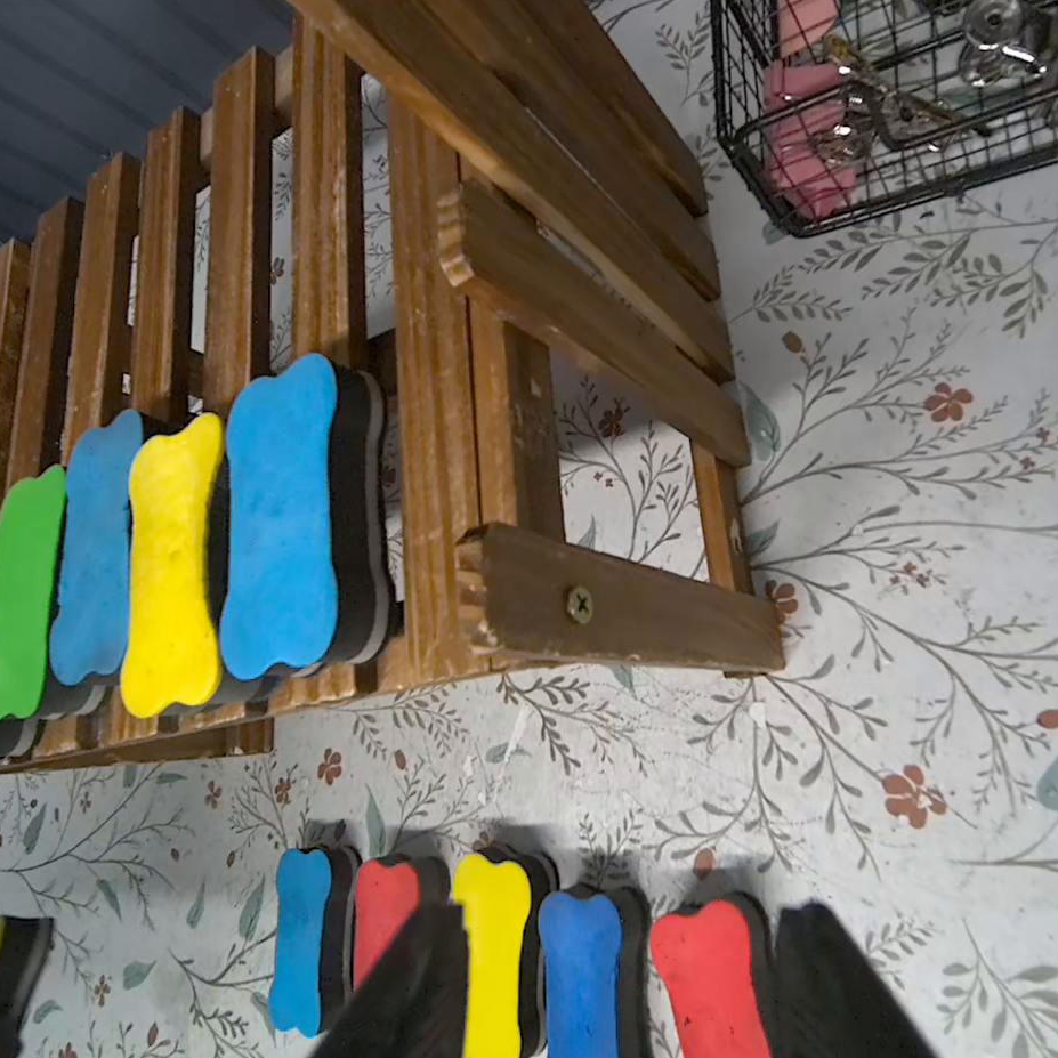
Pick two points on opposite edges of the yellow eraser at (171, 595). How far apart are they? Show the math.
Actual span ~ 6.8 cm
Edge pixels: (170, 707), (173, 434)
Apparent span = sqrt((173 - 170)**2 + (707 - 434)**2) = 273 px
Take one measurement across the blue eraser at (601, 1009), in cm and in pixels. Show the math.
Actual span ~ 3.5 cm
Edge pixels: (546, 1011), (641, 1008)
Apparent span = sqrt((641 - 546)**2 + (1011 - 1008)**2) = 95 px
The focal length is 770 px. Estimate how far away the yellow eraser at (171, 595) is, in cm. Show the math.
Depth = focal length * actual span / apparent span = 770 * 6.8 / 273 = 19.2 cm
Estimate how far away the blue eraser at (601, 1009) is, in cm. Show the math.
Depth = focal length * actual span / apparent span = 770 * 3.5 / 95 = 28.4 cm
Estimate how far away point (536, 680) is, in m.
0.345
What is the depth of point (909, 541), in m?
0.278
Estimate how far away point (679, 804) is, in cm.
30.1
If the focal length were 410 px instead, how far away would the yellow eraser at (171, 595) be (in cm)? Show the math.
Depth = focal length * actual span / apparent span = 410 * 6.8 / 273 = 10.2 cm
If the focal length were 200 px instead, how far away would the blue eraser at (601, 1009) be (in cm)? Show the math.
Depth = focal length * actual span / apparent span = 200 * 3.5 / 95 = 7.4 cm
